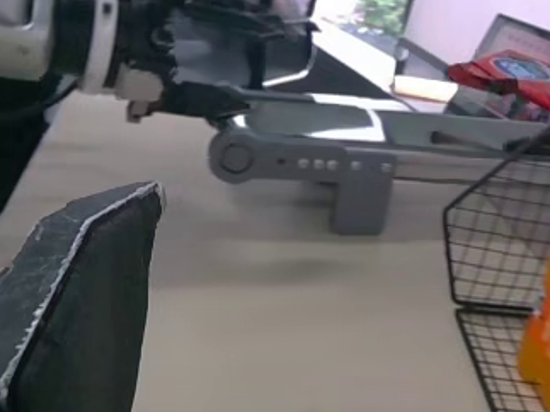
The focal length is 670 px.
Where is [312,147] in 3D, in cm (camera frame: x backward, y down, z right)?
(-45.8, -4.0, 2.6)

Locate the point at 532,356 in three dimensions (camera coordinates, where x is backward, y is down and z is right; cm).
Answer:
(-36.4, 8.1, 13.9)

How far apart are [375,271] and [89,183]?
22.6cm

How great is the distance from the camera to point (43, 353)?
0.065m

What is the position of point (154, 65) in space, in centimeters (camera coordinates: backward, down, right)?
(-38.9, -8.1, -6.9)

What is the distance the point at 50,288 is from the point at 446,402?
330 mm

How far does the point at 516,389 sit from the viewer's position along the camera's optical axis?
373 millimetres

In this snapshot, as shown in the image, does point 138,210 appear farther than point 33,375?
Yes

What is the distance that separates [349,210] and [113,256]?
1.360ft

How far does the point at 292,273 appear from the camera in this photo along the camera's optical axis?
0.452 metres

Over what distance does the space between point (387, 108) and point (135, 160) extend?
8.39 inches

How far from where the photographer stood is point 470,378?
15.02 inches

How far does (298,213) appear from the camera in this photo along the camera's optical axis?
20.72 inches

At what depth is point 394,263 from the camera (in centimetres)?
47.7

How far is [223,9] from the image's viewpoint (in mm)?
403

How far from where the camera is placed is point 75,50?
1.214ft

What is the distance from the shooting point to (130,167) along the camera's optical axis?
55.1 centimetres

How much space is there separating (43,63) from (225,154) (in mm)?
129

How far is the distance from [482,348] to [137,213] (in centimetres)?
34.7
